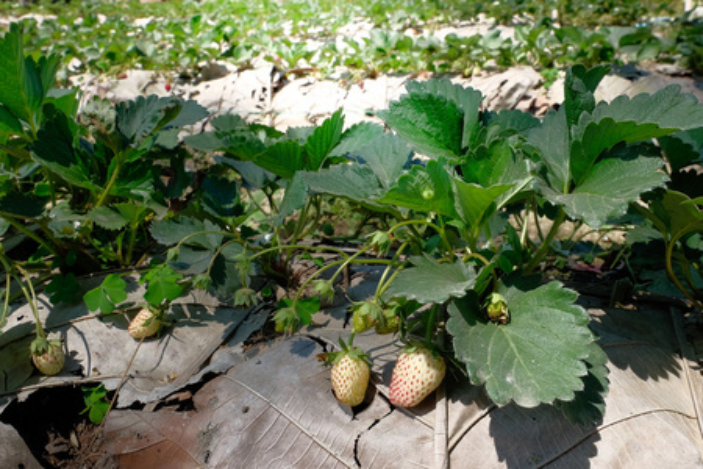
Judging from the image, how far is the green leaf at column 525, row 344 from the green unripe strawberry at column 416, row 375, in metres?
Around 0.062 m, point to point.
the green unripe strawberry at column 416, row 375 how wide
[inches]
Roughly 0.9 in.
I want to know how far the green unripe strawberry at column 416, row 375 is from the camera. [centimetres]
Somewhere near 40.8 cm.
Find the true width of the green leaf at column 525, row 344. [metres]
roughly 0.070 m
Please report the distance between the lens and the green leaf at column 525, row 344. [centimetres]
The camera is 38.0 cm from the green leaf at column 525, row 344.
